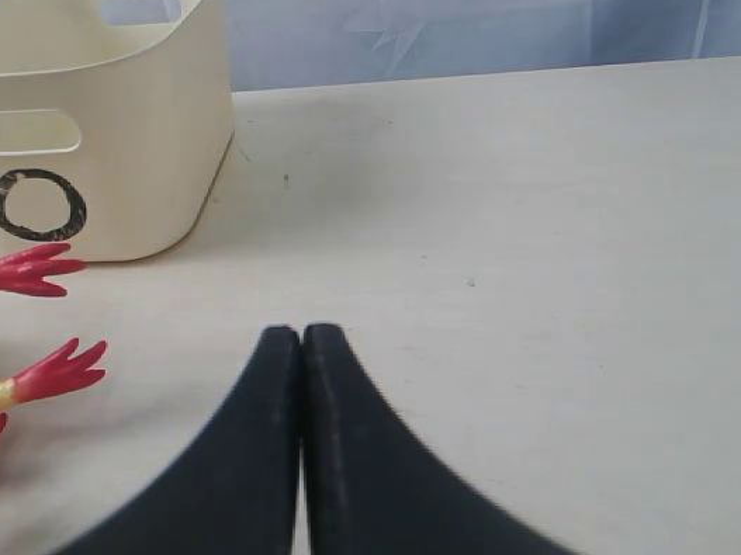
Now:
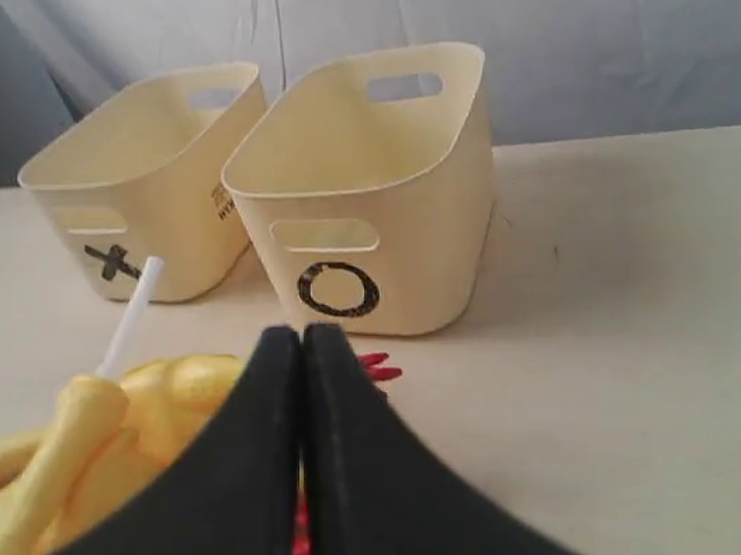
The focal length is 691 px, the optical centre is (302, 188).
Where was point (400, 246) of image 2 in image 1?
[107, 146]
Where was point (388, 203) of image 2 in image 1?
[90, 87]
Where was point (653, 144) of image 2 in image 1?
[385, 89]
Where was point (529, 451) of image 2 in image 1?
[237, 361]
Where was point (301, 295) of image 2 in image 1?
out of view
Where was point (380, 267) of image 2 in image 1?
[84, 173]
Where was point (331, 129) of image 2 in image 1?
[56, 50]
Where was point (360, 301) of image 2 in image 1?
[65, 219]
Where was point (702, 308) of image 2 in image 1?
[414, 222]
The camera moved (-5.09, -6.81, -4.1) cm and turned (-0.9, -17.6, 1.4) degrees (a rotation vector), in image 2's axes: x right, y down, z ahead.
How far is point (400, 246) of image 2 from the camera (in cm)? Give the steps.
In image 1: (107, 146)
Lens distortion: small
Corrected for the turn = (107, 146) rotated by (0.9, 17.6, -1.4) degrees = (323, 139)
Disparity in y = 139 − 246 = -107 px
Pixels from centre = 139 − 188 = -49 px
Depth = (focal length × move down − pixels from centre × move ahead) ÷ disparity = (691 × (-6.81) − (-49) × (-4.1)) ÷ (-107) = (-4705.71 − 200.9) ÷ (-107) = -4906.61 ÷ (-107) = 45.9 cm
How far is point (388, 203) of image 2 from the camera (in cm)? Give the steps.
In image 1: (90, 87)
Lens distortion: small
Corrected for the turn = (90, 87) rotated by (0.9, 17.6, -1.4) degrees = (306, 83)
Disparity in y = 83 − 203 = -120 px
Pixels from centre = 83 − 188 = -105 px
Depth = (focal length × move down − pixels from centre × move ahead) ÷ disparity = (691 × (-6.81) − (-105) × (-4.1)) ÷ (-120) = (-4705.71 − 430.5) ÷ (-120) = -5136.21 ÷ (-120) = 42.8 cm
